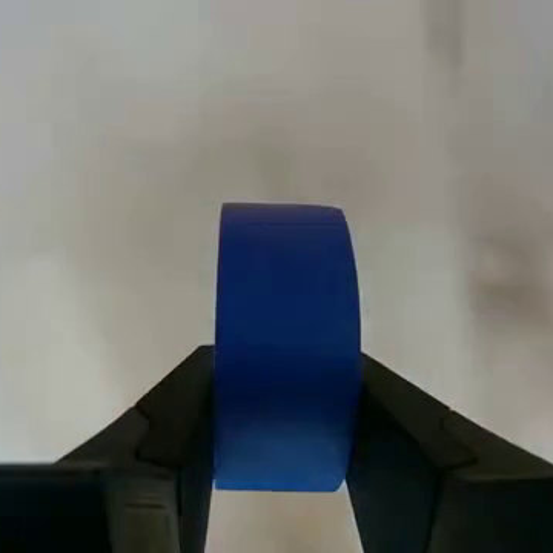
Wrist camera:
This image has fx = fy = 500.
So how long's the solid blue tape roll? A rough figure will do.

6 cm.

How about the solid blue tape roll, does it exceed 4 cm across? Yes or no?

No.

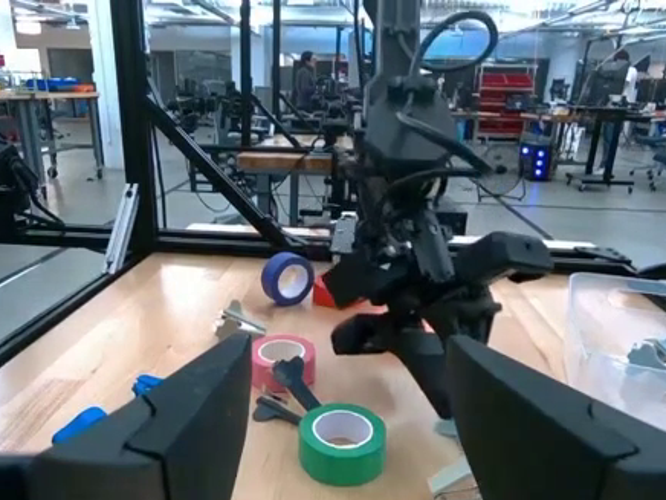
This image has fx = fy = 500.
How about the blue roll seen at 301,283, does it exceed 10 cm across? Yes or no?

No.

